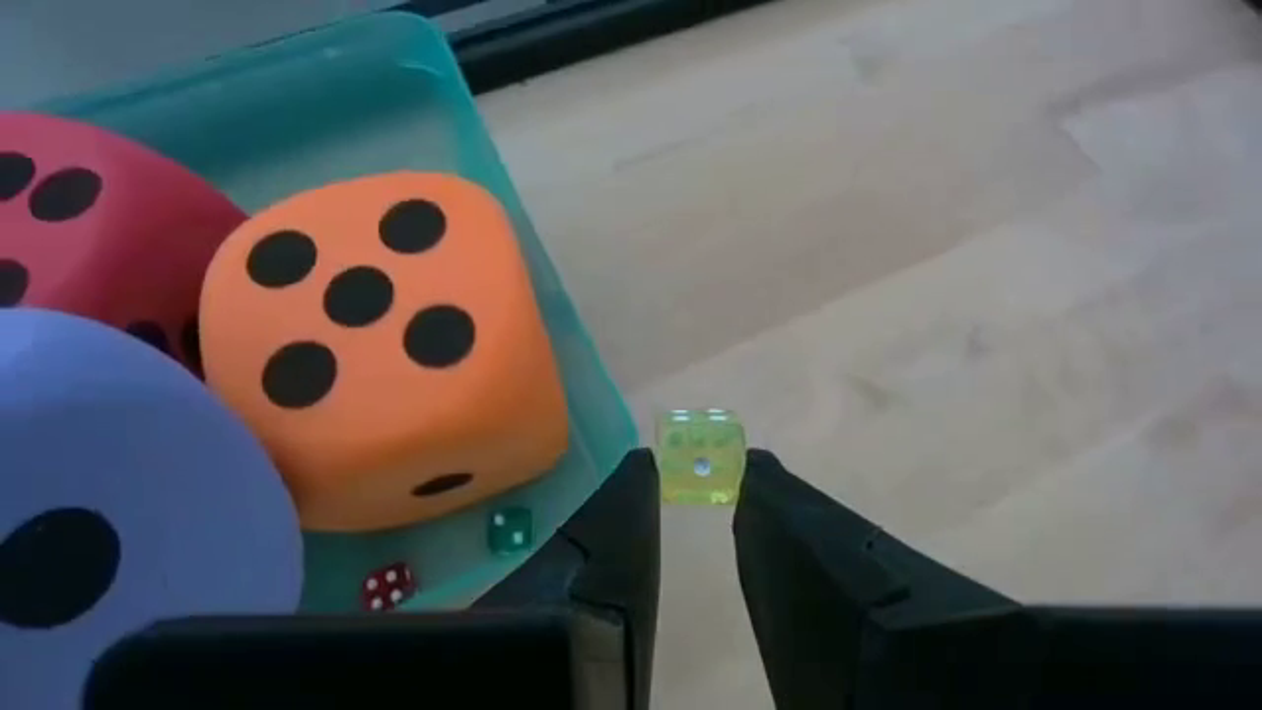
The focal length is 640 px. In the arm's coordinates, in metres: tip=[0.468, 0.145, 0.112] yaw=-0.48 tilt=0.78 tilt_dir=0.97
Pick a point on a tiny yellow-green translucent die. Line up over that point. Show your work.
Tiny yellow-green translucent die: pixel (699, 446)
Spot straight below the gripper: (695, 472)
Offset right in the image ≈ 0.000 m
Offset up in the image ≈ 0.002 m
Image right, in the arm's axes = (cos(yaw), sin(yaw)) = (cos(-0.48), sin(-0.48)) = (0.887, -0.462)
Image up, in the arm's axes = (-sin(yaw), cos(yaw)) = (0.462, 0.887)
Move = offset right * image right + offset up * image up = 0.000 * (0.887, -0.462) + 0.002 * (0.462, 0.887) = (0.001, 0.002) m
Goal = tip + move = (0.468, 0.145) + (0.001, 0.002) = (0.469, 0.147) m
Distance to move = sqrt(0.001^2 + 0.002^2) = 0.002 m
Lined up before the move (within 0.02 m)? 0.002 < 0.02, so yes
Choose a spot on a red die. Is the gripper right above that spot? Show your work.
Red die: pixel (387, 590)
Spot straight below the gripper: (695, 472)
Offset right in the image ≈ -0.077 m
Offset up in the image ≈ -0.011 m
Image right, in the arm's axes = (cos(yaw), sin(yaw)) = (cos(-0.48), sin(-0.48)) = (0.887, -0.462)
Image up, in the arm's axes = (-sin(yaw), cos(yaw)) = (0.462, 0.887)
Move = offset right * image right + offset up * image up = -0.077 * (0.887, -0.462) + (-0.011) * (0.462, 0.887) = (-0.073, 0.026) m
Goal = tip + move = (0.468, 0.145) + (-0.073, 0.026) = (0.395, 0.171) m
Distance to move = sqrt((-0.073)^2 + 0.026^2) = 0.077 m
Lined up (within 0.02 m)? 0.077 >= 0.02, so no
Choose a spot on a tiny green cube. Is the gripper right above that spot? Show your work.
Tiny green cube: pixel (509, 523)
Spot straight below the gripper: (695, 472)
Offset right in the image ≈ -0.040 m
Offset up in the image ≈ 0.011 m (measured parallel to the ground, though from here the point appears below the landing spot)
Image right, in the arm's axes = (cos(yaw), sin(yaw)) = (cos(-0.48), sin(-0.48)) = (0.887, -0.462)
Image up, in the arm's axes = (-sin(yaw), cos(yaw)) = (0.462, 0.887)
Move = offset right * image right + offset up * image up = -0.040 * (0.887, -0.462) + 0.011 * (0.462, 0.887) = (-0.030, 0.028) m
Goal = tip + move = (0.468, 0.145) + (-0.030, 0.028) = (0.438, 0.173) m
Distance to move = sqrt((-0.030)^2 + 0.028^2) = 0.041 m
Lined up (within 0.02 m)? 0.041 >= 0.02, so no
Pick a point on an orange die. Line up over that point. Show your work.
Orange die: pixel (379, 348)
Spot straight below the gripper: (695, 472)
Offset right in the image ≈ -0.066 m
Offset up in the image ≈ 0.036 m
Image right, in the arm's axes = (cos(yaw), sin(yaw)) = (cos(-0.48), sin(-0.48)) = (0.887, -0.462)
Image up, in the arm's axes = (-sin(yaw), cos(yaw)) = (0.462, 0.887)
Move = offset right * image right + offset up * image up = -0.066 * (0.887, -0.462) + 0.036 * (0.462, 0.887) = (-0.042, 0.062) m
Goal = tip + move = (0.468, 0.145) + (-0.042, 0.062) = (0.426, 0.207) m
Distance to move = sqrt((-0.042)^2 + 0.062^2) = 0.075 m
Lined up before the move (within 0.02 m)? 0.075 >= 0.02, so no
